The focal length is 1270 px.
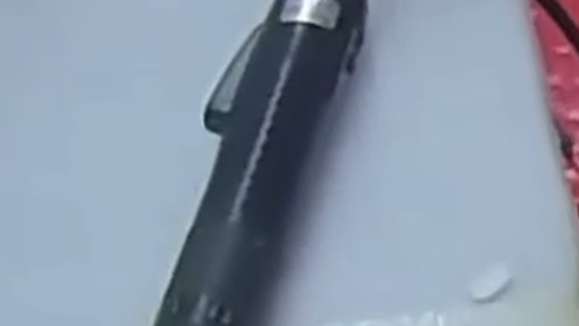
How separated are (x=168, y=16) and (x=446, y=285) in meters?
0.244

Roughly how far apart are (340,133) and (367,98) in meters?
0.031

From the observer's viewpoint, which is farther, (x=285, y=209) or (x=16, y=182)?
(x=16, y=182)

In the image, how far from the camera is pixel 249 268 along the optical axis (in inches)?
17.09

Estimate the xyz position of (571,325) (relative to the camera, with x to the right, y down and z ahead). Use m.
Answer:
(0.096, 0.055, 0.430)

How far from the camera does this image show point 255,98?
1.564 feet

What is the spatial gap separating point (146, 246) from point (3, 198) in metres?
0.075

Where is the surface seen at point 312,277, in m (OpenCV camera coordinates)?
(0.008, 0.040, 0.440)

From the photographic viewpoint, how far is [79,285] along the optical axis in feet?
2.075

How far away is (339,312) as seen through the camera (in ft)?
1.437

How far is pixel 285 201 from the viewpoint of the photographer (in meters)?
0.449

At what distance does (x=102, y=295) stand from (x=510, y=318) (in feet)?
0.861

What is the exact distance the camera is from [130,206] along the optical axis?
2.057 ft

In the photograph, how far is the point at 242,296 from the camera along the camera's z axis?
431mm

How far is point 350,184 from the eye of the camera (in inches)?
18.57

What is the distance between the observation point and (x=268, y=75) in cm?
48.4

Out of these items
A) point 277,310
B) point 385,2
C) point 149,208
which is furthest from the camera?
point 149,208

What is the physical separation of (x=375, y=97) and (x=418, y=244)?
0.278 ft

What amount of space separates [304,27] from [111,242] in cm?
19.0

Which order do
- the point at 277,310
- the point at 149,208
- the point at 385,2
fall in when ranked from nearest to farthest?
1. the point at 277,310
2. the point at 385,2
3. the point at 149,208

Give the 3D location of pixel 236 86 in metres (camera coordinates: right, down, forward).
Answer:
(-0.020, -0.029, 0.483)

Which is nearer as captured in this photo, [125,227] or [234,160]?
[234,160]
